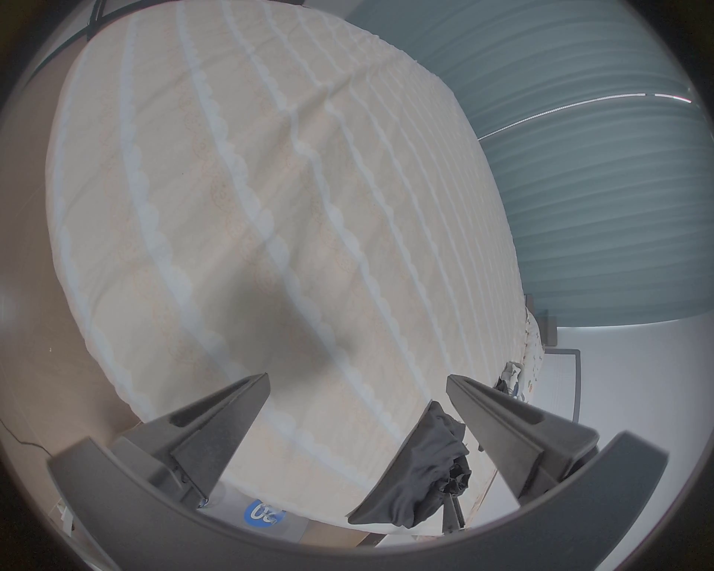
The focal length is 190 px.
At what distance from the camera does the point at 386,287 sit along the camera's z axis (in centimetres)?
22.1

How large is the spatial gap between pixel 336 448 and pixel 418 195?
35.4cm

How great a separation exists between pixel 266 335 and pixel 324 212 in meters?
0.121

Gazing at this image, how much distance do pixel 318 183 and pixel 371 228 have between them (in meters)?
0.075

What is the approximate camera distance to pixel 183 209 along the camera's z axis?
10.1 cm

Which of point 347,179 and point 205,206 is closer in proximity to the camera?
point 205,206

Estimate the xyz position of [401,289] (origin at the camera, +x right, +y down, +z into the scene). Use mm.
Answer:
(57, 5, 238)

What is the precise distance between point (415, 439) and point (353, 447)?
0.111m

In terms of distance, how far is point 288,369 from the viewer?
143mm

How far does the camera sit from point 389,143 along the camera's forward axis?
25.3 cm

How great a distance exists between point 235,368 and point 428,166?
1.372 feet

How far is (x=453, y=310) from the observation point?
326 millimetres

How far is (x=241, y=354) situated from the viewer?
0.400 feet

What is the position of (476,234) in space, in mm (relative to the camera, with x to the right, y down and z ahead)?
(320, -138, 455)

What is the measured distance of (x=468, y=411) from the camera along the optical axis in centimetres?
6.9

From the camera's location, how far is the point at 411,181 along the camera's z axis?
27.6cm

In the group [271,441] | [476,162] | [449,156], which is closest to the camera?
[271,441]

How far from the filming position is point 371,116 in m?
0.234

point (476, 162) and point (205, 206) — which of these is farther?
point (476, 162)

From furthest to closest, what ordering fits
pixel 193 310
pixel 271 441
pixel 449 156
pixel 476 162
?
pixel 476 162 → pixel 449 156 → pixel 271 441 → pixel 193 310

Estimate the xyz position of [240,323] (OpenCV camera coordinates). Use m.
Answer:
(-0.082, 0.027, 0.124)

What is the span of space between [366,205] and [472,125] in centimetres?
148.4

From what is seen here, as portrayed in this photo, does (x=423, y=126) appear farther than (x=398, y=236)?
Yes
